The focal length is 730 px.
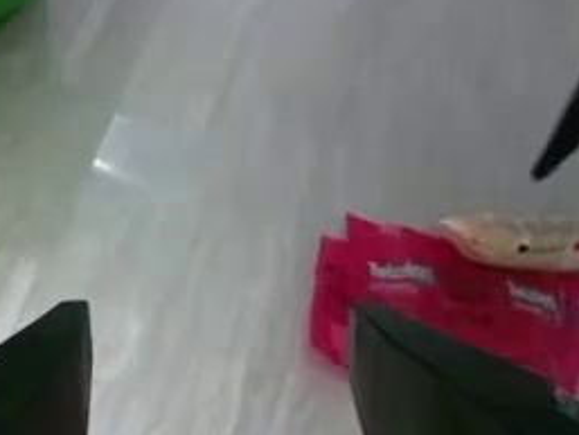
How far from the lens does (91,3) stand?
30.2cm

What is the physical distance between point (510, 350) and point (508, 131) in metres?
0.108

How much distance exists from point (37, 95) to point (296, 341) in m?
0.136

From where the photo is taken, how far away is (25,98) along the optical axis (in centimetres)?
27.1

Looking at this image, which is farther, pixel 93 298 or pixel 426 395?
pixel 93 298

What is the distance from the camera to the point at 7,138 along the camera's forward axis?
261 millimetres

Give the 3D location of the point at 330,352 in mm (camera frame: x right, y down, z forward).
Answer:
(13, 48, 266)

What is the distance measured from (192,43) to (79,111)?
0.062 metres

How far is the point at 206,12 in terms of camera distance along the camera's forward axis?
1.053 ft

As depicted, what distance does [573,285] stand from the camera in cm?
31.8

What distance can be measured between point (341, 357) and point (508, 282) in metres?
0.079

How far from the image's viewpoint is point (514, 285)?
0.999 ft

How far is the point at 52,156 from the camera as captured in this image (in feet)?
0.867

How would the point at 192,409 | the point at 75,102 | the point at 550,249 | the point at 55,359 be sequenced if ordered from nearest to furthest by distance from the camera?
the point at 55,359, the point at 192,409, the point at 75,102, the point at 550,249

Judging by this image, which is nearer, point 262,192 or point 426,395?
point 426,395

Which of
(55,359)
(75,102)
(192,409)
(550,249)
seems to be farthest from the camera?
(550,249)

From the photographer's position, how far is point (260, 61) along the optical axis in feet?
1.048

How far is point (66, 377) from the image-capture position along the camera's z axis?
0.081 m

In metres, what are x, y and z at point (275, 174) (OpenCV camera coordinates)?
(-0.007, -0.017, 0.297)

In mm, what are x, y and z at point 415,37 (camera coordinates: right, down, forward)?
(57, -85, 358)

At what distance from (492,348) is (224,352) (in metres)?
0.102

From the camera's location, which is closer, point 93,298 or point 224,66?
point 93,298
